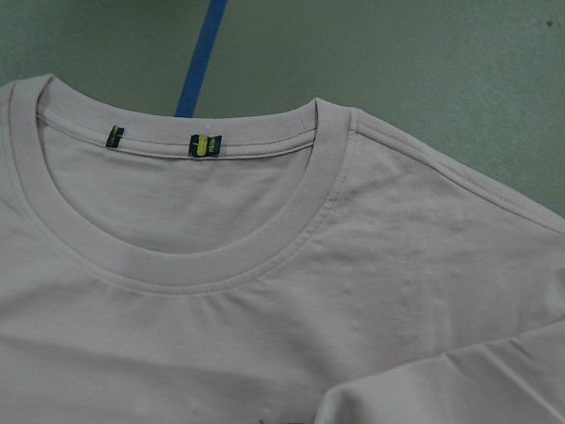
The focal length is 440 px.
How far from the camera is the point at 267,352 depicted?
0.206 metres

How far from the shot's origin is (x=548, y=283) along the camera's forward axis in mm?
206

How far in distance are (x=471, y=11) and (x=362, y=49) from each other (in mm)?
66

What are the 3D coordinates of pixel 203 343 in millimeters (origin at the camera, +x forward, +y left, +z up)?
(209, 37, -62)

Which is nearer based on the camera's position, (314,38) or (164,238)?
(164,238)

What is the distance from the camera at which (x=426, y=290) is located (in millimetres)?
209

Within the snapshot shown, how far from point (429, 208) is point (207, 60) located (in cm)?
14.8

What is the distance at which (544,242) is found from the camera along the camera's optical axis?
21.2 cm

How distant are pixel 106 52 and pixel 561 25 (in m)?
0.258

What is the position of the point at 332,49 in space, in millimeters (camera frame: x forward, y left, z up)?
(250, -28, 91)

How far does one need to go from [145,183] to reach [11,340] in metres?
0.101

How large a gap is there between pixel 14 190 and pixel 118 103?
0.073m

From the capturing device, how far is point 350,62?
0.810 feet

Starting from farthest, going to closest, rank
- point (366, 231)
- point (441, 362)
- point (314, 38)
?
point (314, 38) → point (366, 231) → point (441, 362)

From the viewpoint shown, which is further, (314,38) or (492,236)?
(314,38)

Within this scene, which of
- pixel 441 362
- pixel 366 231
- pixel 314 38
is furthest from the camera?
pixel 314 38

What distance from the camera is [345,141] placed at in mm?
233

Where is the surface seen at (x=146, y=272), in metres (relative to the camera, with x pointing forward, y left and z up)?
(0.221, 0.068, -0.030)

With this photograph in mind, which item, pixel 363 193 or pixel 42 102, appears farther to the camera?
pixel 42 102

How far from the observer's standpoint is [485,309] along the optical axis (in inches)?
8.07

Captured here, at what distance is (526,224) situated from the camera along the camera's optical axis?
0.215m

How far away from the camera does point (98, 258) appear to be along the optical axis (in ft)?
0.737

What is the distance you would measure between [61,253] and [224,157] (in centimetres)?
9.7
